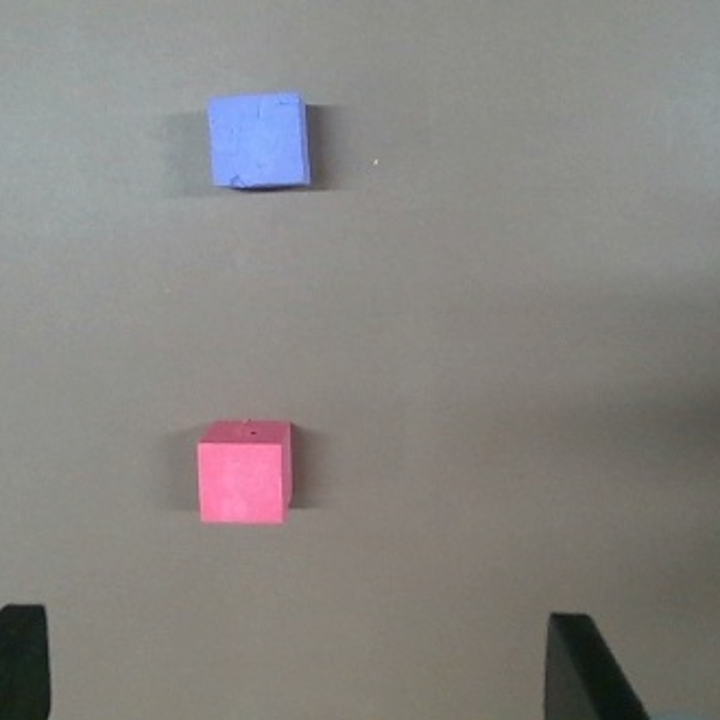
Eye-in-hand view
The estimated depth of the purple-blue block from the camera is 56.3 cm.
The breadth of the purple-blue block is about 6.6 cm.
